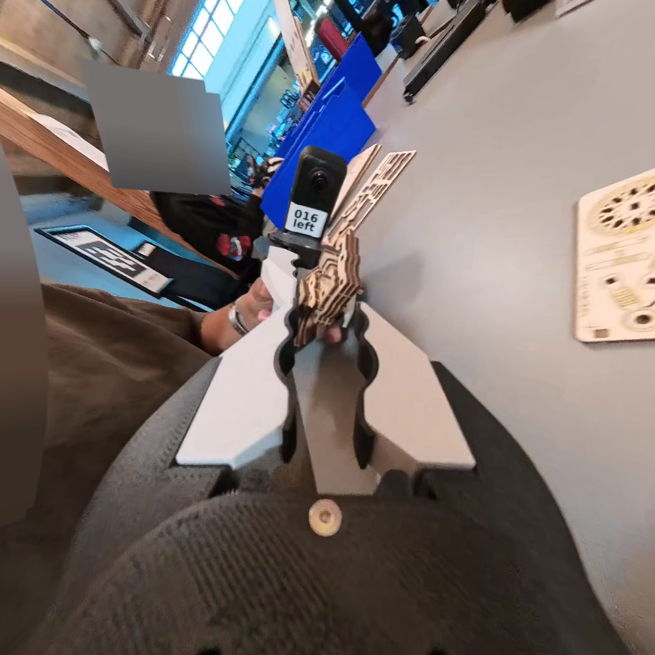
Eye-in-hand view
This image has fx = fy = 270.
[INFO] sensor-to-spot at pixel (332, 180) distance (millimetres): 256
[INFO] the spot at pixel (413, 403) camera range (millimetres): 77
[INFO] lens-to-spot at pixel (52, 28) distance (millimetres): 3197
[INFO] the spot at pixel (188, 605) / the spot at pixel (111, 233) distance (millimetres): 6357
